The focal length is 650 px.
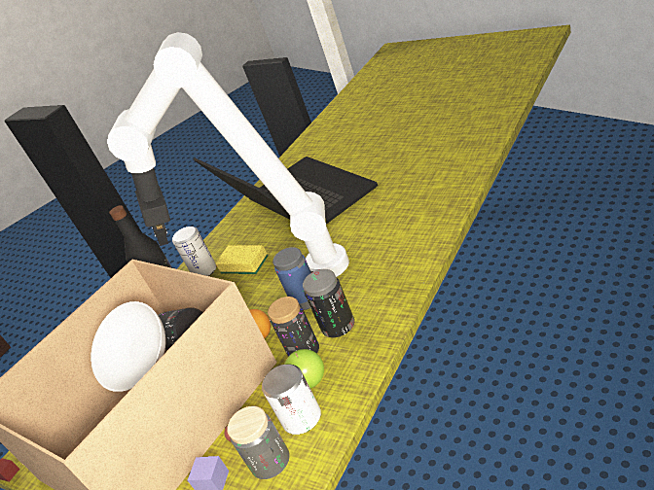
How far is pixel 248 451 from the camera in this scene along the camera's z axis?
1052mm

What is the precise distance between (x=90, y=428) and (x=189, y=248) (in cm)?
46.0

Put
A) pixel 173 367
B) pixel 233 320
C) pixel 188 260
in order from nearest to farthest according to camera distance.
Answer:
pixel 173 367
pixel 233 320
pixel 188 260

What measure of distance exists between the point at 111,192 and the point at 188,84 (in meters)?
1.445

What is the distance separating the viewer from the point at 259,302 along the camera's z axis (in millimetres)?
1492

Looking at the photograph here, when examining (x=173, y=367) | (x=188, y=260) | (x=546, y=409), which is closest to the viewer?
(x=173, y=367)

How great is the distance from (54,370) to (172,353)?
12.29 inches

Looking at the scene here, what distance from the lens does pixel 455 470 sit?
199.0 centimetres

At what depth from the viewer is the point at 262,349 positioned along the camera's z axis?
1.280 m

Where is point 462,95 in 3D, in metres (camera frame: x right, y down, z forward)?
(0.418, -0.461, 1.988)

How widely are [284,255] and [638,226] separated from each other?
1.808 metres

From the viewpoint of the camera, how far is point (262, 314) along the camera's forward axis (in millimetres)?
1365

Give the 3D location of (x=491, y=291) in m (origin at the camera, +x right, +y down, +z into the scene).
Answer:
(0.653, 0.183, 2.550)

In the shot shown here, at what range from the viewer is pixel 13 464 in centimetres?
130.2

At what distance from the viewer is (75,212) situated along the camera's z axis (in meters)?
2.613

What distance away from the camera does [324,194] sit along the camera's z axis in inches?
68.98

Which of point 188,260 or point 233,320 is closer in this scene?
point 233,320

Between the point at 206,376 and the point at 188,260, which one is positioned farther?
the point at 188,260

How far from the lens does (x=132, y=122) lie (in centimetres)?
125.8

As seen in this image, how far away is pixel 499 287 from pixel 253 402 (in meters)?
1.545

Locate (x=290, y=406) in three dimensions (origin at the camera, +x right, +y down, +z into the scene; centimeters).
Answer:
(-6.2, 27.5, 110.8)

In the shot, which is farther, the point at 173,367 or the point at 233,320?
the point at 233,320

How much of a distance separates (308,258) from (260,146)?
0.316 meters
